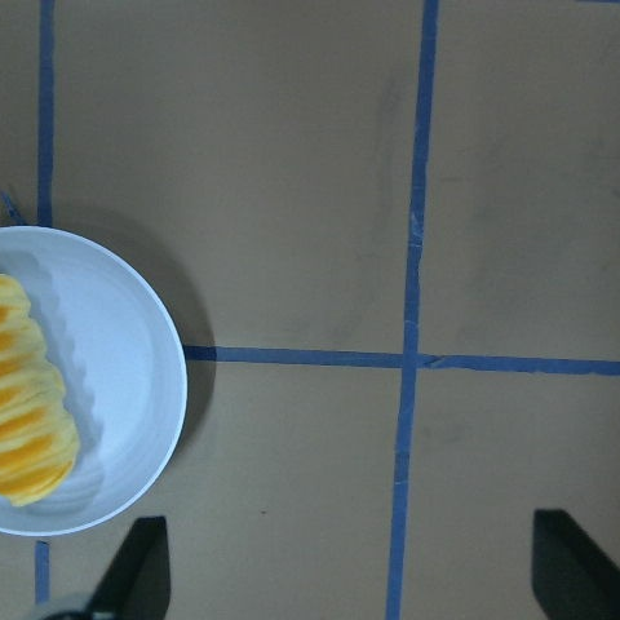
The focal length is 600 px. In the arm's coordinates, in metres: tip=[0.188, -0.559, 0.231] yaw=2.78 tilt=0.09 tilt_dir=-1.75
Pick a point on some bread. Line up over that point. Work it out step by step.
Bread: at (1, 384)
Going straight down, the gripper lands at: (328, 387)
Offset right in the picture: about -0.199 m
Offset up in the picture: about 0.014 m
Picture right, in the arm's axes = (cos(yaw), sin(yaw)) = (cos(2.78), sin(2.78)) = (-0.935, 0.354)
Picture up, in the arm's axes = (-sin(yaw), cos(yaw)) = (-0.354, -0.935)
Move = offset right * picture right + offset up * picture up = -0.199 * (-0.935, 0.354) + 0.014 * (-0.354, -0.935) = (0.181, -0.084) m
Target = tip + move = (0.188, -0.559) + (0.181, -0.084) = (0.369, -0.643) m
Length of the move = sqrt(0.181^2 + (-0.084)^2) = 0.200 m
Lined up before the move (within 0.02 m)? 0.200 >= 0.02, so no
